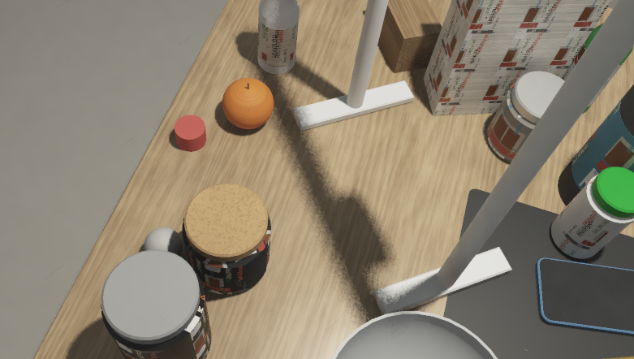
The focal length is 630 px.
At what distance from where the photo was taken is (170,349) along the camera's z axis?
0.53 metres

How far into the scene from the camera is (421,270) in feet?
2.33

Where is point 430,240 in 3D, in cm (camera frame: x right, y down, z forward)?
(13.2, 7.0, 72.9)

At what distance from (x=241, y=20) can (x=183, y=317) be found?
493 mm

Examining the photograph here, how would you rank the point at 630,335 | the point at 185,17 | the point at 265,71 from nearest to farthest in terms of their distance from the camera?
the point at 630,335 < the point at 265,71 < the point at 185,17

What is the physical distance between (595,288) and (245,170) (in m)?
0.42

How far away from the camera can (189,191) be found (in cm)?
73.3

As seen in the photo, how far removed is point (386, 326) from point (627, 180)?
0.29 metres

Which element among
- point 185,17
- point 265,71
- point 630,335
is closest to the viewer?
point 630,335

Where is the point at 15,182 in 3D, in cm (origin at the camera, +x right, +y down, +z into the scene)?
(-76.9, 0.7, 161.8)

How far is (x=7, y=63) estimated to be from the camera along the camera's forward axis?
5.928 ft

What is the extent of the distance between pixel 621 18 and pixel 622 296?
45.7 cm

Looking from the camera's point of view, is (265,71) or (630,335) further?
(265,71)

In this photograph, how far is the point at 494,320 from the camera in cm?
68.5

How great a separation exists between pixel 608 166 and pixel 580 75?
0.34m

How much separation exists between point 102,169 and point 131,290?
3.988 ft

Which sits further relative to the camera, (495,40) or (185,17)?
(185,17)

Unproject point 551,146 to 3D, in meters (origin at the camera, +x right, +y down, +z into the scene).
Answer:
(0.168, -0.024, 0.448)

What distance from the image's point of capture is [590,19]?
0.70m

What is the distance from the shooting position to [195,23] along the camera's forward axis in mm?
1951

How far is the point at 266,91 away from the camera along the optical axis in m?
0.76

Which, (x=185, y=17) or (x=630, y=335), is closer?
(x=630, y=335)

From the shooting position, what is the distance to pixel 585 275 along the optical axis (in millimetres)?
714
